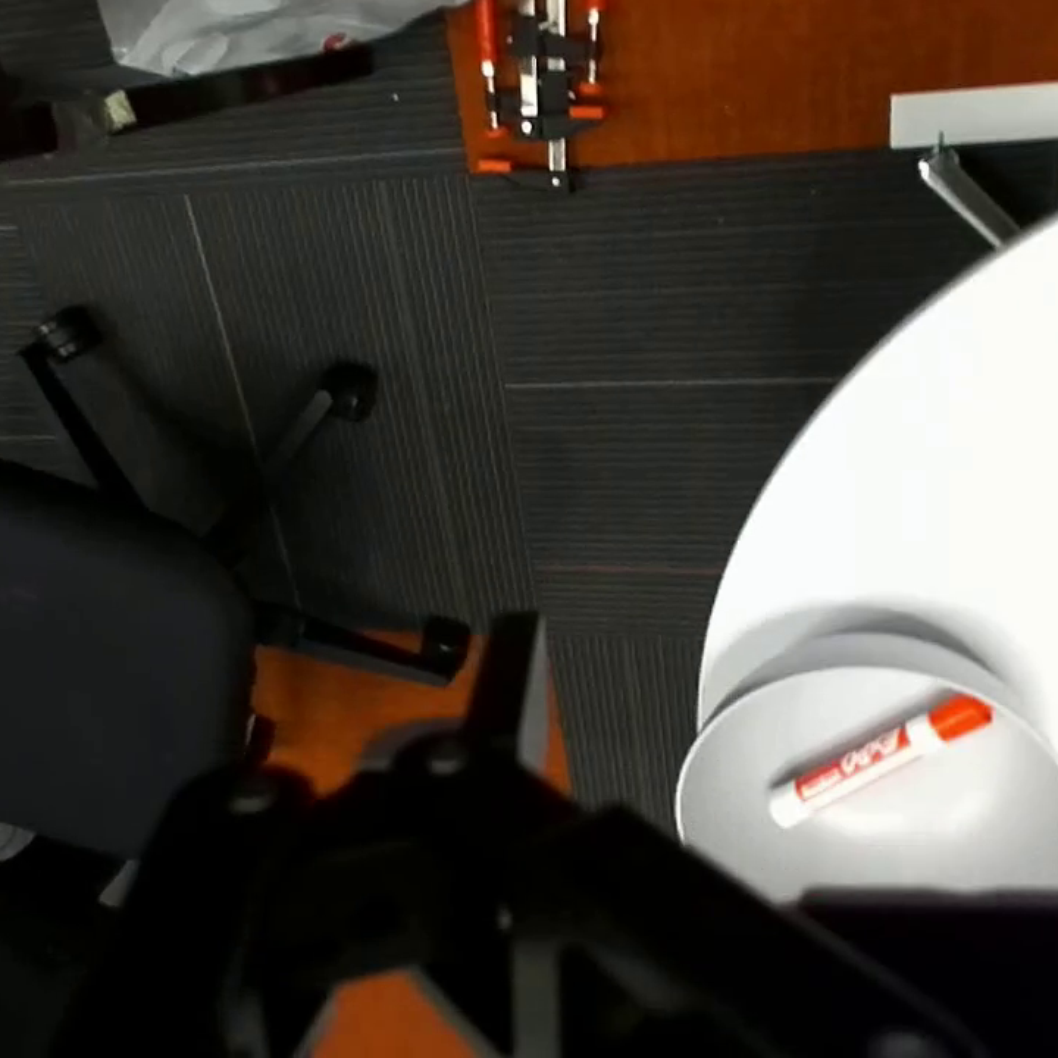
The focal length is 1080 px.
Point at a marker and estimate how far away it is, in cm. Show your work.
Position in the image: (904, 744)
Edge pixels: (772, 812), (983, 702)
Size in the image = √((983 - 772)² + (812 - 702)²) = 238 px
Real size ≈ 11.3 cm
Distance = focal length × real size / size in the image = 1080 × 11.3 / 238 = 51.3 cm
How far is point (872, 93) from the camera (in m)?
1.107
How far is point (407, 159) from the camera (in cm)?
118.6
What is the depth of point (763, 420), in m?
1.249
